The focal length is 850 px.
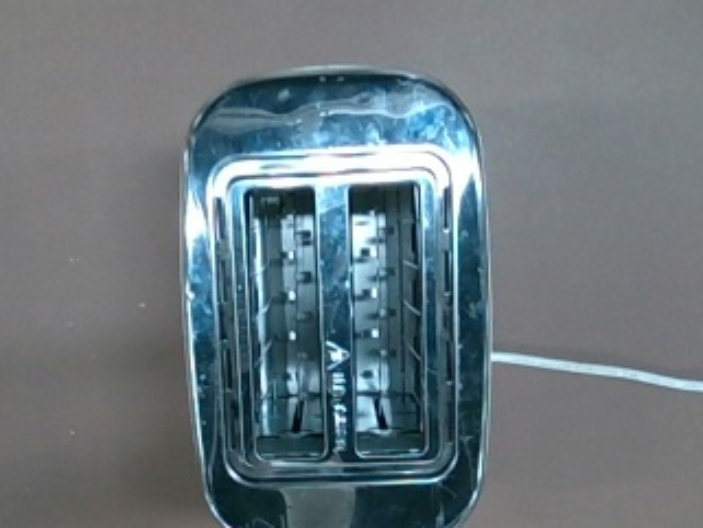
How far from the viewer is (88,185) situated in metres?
0.601

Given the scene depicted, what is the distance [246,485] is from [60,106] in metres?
0.319

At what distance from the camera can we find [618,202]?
609 millimetres

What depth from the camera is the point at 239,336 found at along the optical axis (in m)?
0.430

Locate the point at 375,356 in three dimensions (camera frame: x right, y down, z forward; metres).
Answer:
(0.013, 0.052, 0.477)

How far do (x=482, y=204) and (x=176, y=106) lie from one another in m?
0.263

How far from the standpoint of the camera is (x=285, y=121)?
1.385 feet

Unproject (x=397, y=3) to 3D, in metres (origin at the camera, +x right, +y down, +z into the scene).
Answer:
(0.030, -0.176, 0.599)

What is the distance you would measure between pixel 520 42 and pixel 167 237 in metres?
0.279

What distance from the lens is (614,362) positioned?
0.614m

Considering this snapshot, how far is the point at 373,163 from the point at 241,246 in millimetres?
77

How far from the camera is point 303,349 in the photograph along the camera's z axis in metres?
0.450

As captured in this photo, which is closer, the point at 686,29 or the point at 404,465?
the point at 404,465

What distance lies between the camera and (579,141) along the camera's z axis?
23.86 inches

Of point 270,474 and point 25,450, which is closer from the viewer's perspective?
point 270,474

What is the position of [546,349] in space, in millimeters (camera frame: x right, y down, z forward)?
(139, 62, 612)

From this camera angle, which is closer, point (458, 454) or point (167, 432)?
point (458, 454)

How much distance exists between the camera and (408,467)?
0.434m

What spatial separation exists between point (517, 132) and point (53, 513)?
43.8cm

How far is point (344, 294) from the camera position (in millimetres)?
429

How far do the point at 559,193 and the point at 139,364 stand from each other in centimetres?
32.3
